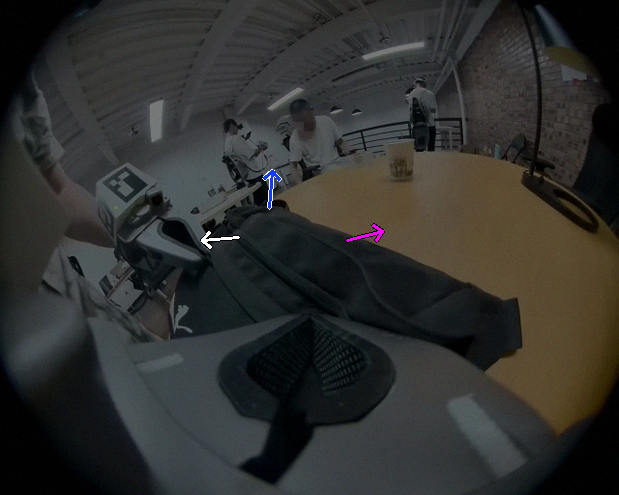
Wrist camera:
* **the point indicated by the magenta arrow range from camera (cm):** 17.9
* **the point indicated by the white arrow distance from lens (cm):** 18.7
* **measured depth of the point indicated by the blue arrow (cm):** 446.1
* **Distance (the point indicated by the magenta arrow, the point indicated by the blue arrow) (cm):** 510.0
